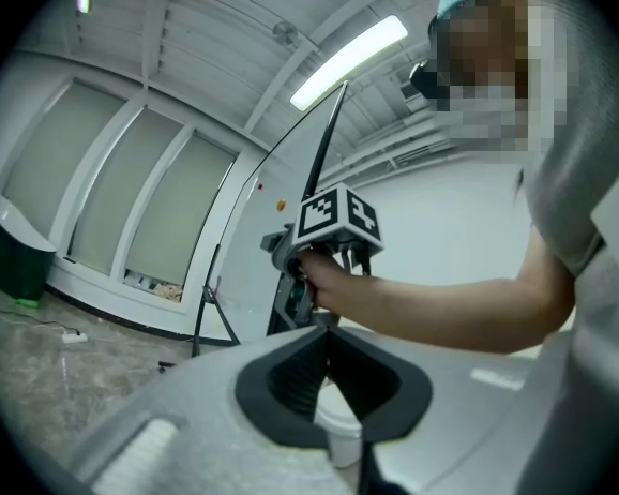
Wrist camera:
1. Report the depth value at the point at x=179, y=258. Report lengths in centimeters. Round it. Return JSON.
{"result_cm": 155}
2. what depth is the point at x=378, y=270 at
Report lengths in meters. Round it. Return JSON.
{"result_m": 1.51}
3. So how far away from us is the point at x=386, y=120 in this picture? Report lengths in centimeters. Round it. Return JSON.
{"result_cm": 137}
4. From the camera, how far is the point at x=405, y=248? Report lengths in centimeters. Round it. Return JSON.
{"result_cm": 138}
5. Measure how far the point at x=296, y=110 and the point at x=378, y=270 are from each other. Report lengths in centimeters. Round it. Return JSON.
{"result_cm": 202}
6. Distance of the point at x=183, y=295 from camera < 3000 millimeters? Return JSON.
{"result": true}
